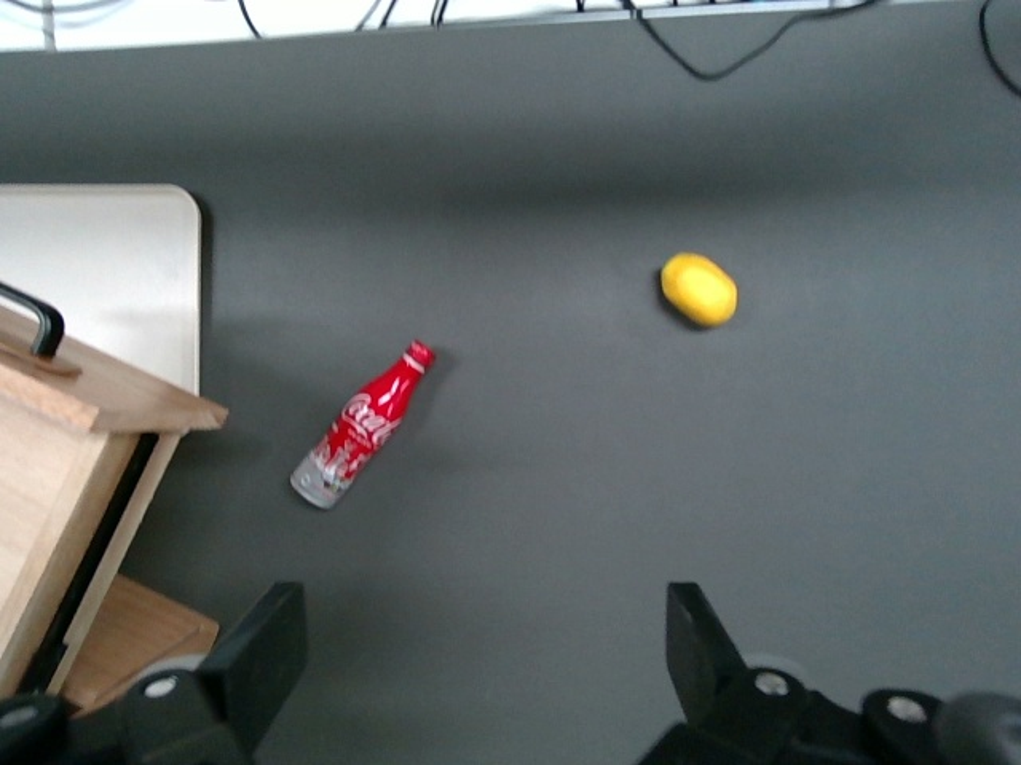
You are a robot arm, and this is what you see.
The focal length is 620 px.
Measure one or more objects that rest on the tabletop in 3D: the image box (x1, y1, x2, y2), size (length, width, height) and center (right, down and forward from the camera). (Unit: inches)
1. yellow lemon: [660, 253, 737, 327]; [3.1, 2.2, 1.9]; [7.5, -3.7, 24.7] in

